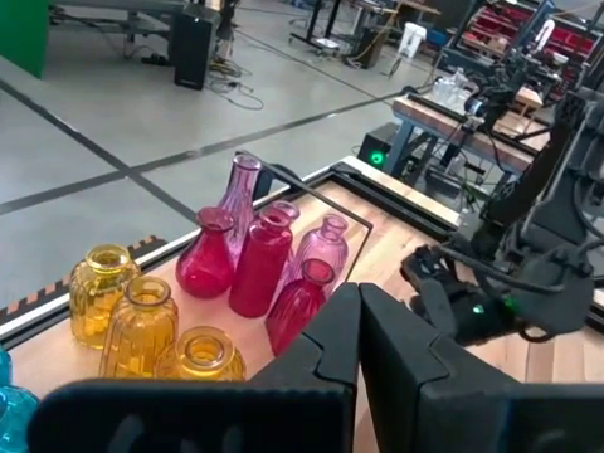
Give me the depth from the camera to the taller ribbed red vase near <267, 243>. 16.9 inches
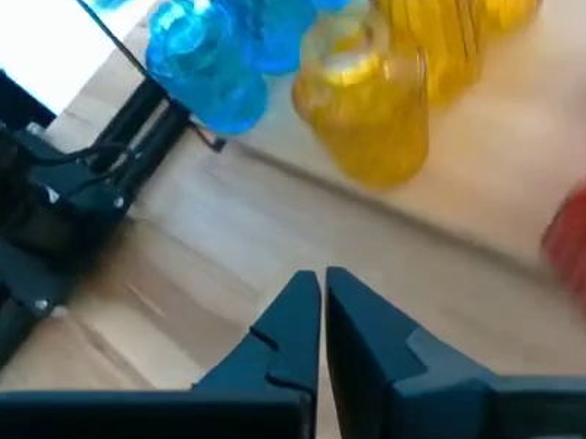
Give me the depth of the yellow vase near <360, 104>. 9.2 inches
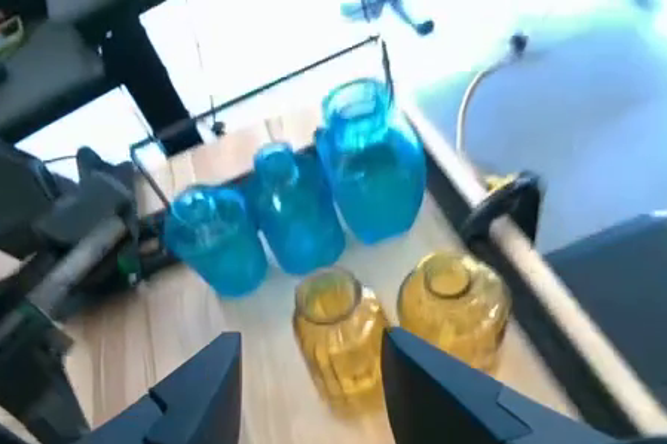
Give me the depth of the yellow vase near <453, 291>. 10.0 inches
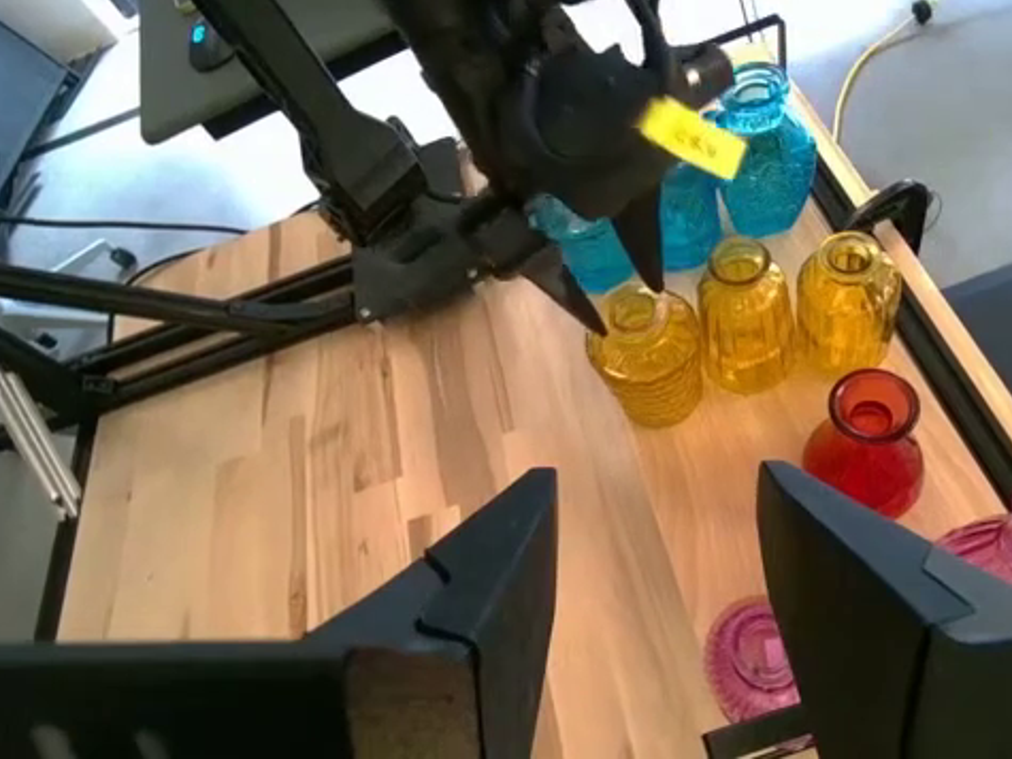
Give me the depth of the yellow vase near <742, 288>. 15.8 inches
